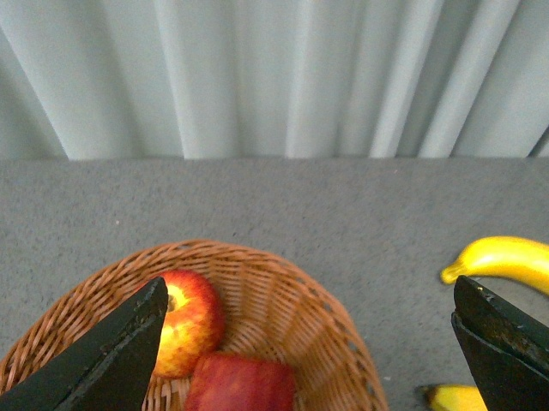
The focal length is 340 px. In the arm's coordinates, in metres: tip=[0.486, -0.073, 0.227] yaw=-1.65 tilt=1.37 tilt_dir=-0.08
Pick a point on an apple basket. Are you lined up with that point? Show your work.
Apple basket: at (334, 343)
Spot straight below the gripper: below the image
Gap right in the image ≈ 0.035 m
Gap up in the image ≈ 0.049 m
Image right, in the arm's axes = (cos(yaw), sin(yaw)) = (cos(-1.65), sin(-1.65)) = (-0.079, -0.997)
Image up, in the arm's axes = (-sin(yaw), cos(yaw)) = (0.997, -0.079)
Move = gap right * image right + gap up * image up = 0.035 * (-0.079, -0.997) + 0.049 * (0.997, -0.079) = (0.046, -0.039) m
Goal = tip + move = (0.486, -0.073) + (0.046, -0.039) = (0.532, -0.112) m
Length of the move = sqrt(0.046^2 + (-0.039)^2) = 0.060 m
Lined up (within 0.02 m)? 0.060 >= 0.02, so no
